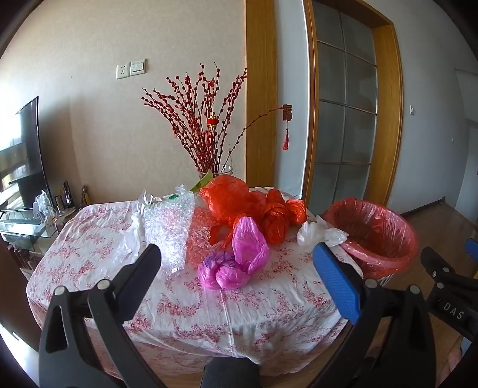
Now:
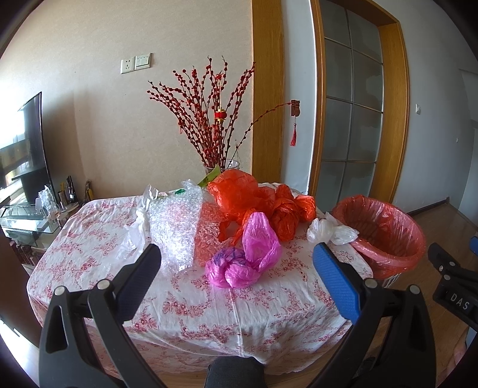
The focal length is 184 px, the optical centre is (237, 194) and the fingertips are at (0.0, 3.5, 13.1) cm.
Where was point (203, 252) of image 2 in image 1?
[195, 255]
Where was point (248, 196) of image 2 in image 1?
[238, 201]
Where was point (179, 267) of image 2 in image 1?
[172, 269]
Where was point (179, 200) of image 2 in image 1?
[172, 205]
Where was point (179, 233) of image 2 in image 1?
[172, 237]
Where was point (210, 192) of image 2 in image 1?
[202, 198]
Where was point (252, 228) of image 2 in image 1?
[241, 232]
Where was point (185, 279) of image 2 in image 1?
[178, 281]
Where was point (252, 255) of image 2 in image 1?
[241, 258]
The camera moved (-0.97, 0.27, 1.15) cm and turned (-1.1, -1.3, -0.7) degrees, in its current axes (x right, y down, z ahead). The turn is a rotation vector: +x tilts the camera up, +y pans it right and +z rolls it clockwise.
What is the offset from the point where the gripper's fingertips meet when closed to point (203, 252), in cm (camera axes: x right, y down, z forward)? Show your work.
Match in image 1: (195, 255)
Lens distortion: small
Corrected for the turn = (195, 255) rotated by (1.1, 1.3, 0.7) degrees = (199, 250)
Disparity in x = 199 - 203 = -4 px, too small to triangulate
Depth ~ 26.6 cm
Right of the camera ~ -5.2 cm
Down from the camera ~ 8.7 cm
Offset = (right, down, depth) - fingertips = (-5.2, 8.7, 26.6) - (0.0, 3.5, 13.1) = (-5.2, 5.2, 13.5) cm
Between the fingers? no
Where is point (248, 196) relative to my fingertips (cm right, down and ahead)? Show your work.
Match in image 1: (238, 201)
Lens distortion: small
Corrected for the turn = (238, 201) rotated by (1.1, 1.3, 0.7) degrees = (242, 198)
Disparity in x = 242 - 248 = -6 px, too small to triangulate
Depth ~ 35.3 cm
Right of the camera = (x - centre x) * depth / focal length = (248 - 237) * 35.3 / 184 = 2.1 cm
Down from the camera = (y - centre y) * depth / focal length = (196 - 194) * 35.3 / 184 = 0.4 cm
Offset = (right, down, depth) - fingertips = (2.1, 0.4, 35.3) - (0.0, 3.5, 13.1) = (2.1, -3.1, 22.2) cm
Between the fingers? no
